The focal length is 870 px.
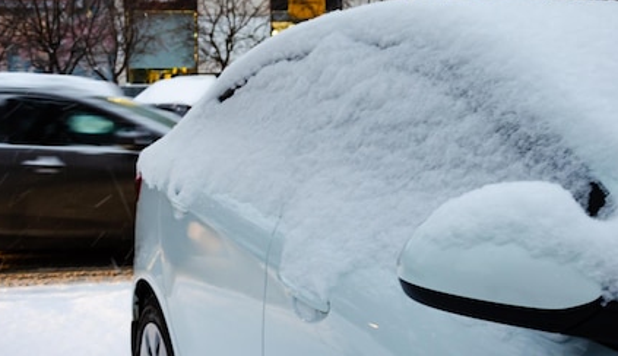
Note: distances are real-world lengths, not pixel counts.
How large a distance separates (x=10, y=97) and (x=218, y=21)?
73.6 ft

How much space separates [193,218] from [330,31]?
0.76 m

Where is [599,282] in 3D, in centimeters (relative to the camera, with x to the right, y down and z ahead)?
(42, 15, 126)

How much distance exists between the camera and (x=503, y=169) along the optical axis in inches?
65.2

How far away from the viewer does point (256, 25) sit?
95.6ft

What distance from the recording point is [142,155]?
3780 mm

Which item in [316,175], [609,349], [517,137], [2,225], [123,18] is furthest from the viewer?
[123,18]

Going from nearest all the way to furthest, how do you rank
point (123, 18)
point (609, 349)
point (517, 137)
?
point (609, 349) < point (517, 137) < point (123, 18)

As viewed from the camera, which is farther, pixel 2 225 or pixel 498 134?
pixel 2 225

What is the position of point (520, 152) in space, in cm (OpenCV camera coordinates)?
(40, -5, 163)

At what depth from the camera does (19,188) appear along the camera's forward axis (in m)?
6.65

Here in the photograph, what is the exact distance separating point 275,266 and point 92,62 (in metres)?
23.6

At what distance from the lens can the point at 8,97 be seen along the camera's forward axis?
684cm

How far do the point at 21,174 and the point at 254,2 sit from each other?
77.1 feet

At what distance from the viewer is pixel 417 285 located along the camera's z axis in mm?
1346

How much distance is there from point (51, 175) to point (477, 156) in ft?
17.9

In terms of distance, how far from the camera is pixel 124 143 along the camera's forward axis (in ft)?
22.9

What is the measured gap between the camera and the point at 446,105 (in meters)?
1.88

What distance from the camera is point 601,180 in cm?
145

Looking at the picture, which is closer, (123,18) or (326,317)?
(326,317)

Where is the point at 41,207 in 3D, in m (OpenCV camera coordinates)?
(-2.04, 0.23, 6.69)

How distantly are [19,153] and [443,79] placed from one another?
538cm

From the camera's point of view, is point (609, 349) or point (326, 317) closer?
point (609, 349)
